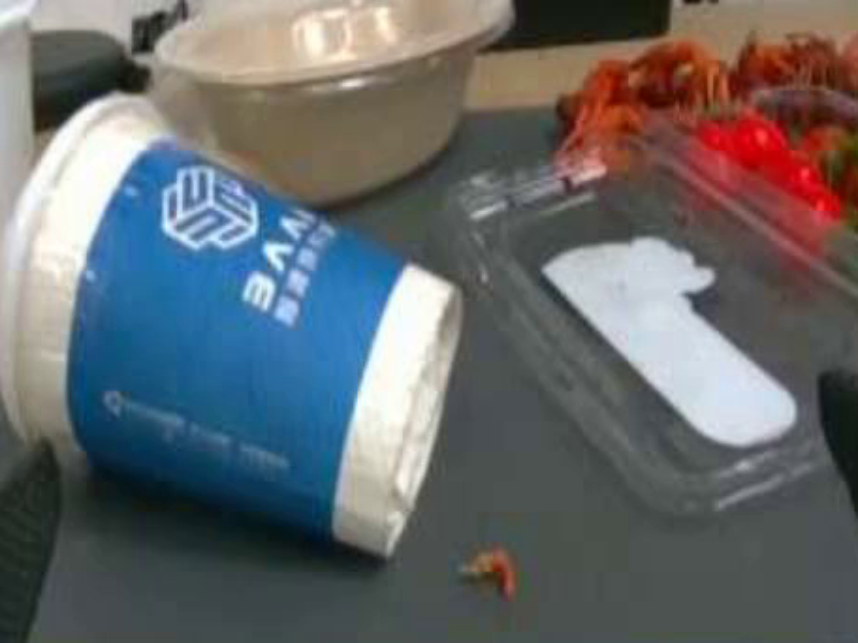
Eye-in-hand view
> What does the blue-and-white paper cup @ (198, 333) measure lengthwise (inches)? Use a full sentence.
Based on the photo, the length of the blue-and-white paper cup @ (198, 333) is estimated at 5.2 inches.
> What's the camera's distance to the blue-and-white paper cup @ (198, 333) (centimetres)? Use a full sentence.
From where the picture was taken, the blue-and-white paper cup @ (198, 333) is about 24.8 centimetres away.
